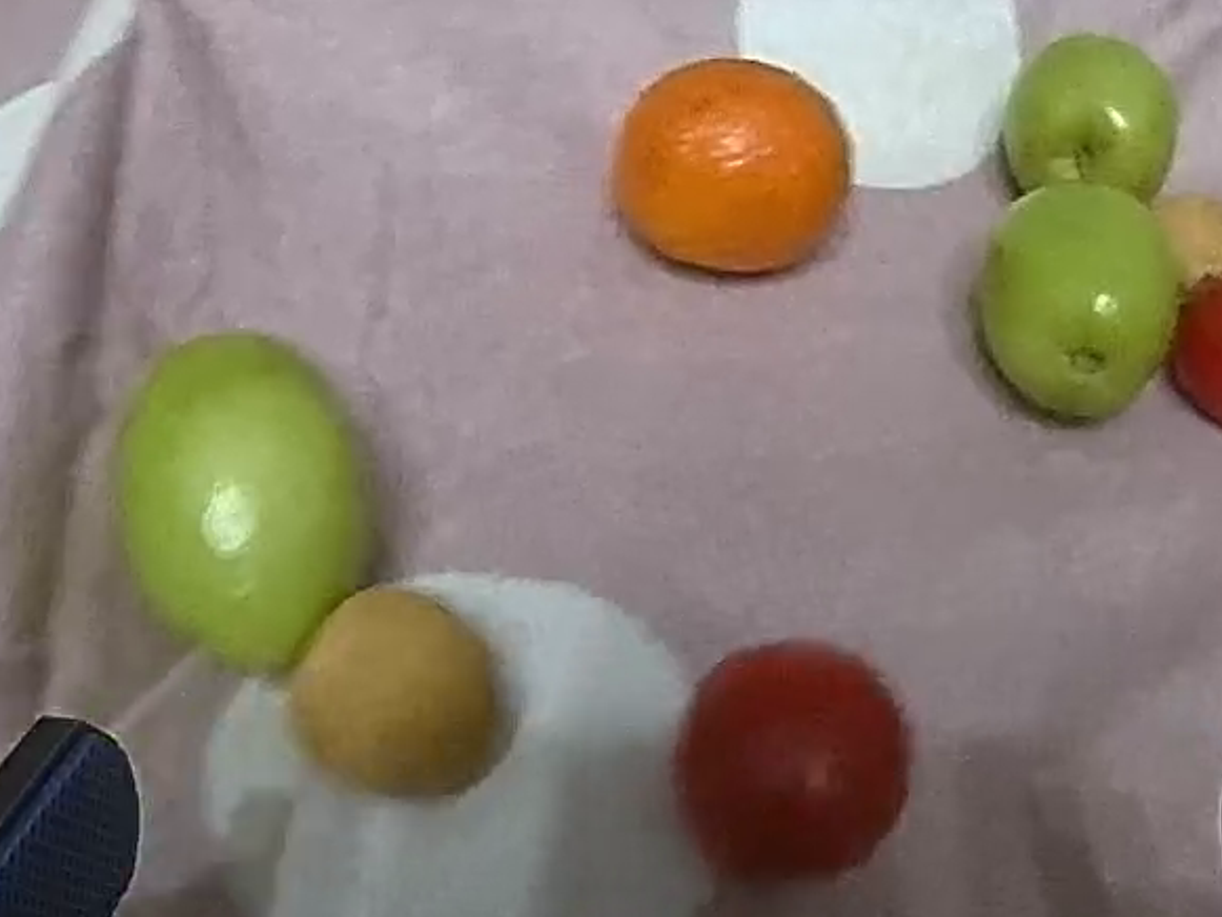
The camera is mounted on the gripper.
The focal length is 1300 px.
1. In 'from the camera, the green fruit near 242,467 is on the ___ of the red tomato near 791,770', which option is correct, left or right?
left
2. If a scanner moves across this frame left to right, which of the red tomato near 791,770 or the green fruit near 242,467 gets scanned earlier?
the green fruit
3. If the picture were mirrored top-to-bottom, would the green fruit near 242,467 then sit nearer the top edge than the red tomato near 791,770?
no
